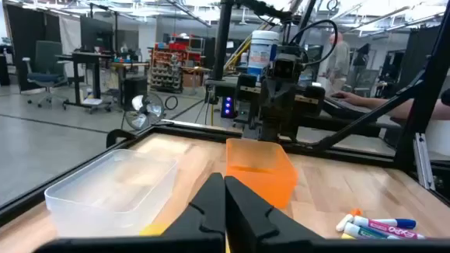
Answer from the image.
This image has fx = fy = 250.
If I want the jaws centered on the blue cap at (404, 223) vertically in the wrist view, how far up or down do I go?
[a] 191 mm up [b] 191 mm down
b
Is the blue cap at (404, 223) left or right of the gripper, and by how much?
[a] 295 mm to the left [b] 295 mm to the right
b
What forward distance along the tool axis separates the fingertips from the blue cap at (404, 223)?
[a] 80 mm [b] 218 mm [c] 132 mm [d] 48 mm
b
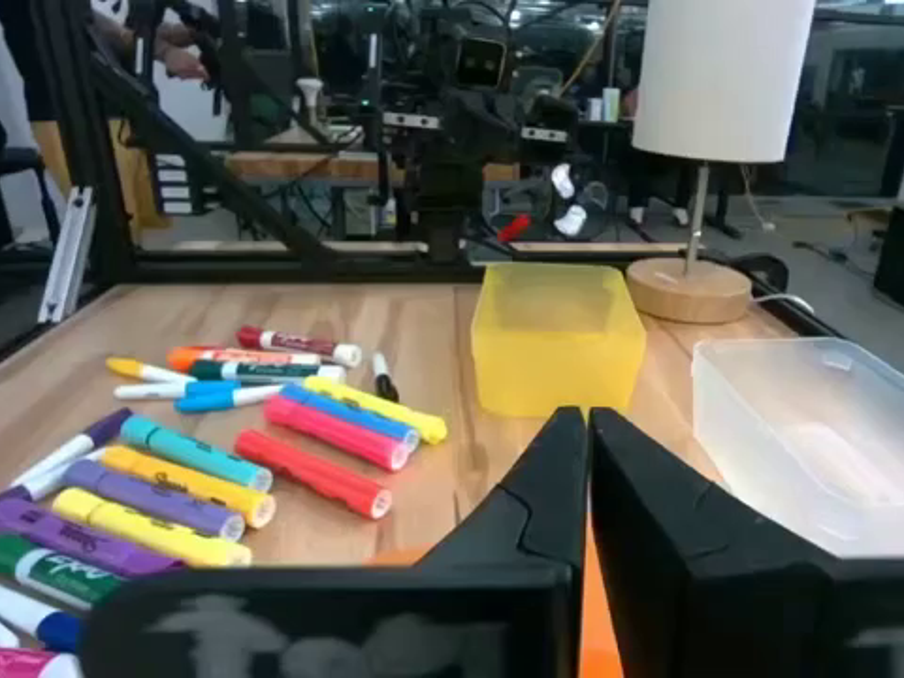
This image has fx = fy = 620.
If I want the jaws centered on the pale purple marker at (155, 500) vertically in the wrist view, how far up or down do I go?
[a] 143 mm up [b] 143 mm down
b
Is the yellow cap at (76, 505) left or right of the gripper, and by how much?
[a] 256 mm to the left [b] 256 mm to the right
a
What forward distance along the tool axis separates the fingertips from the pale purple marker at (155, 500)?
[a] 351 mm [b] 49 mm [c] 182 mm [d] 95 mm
c
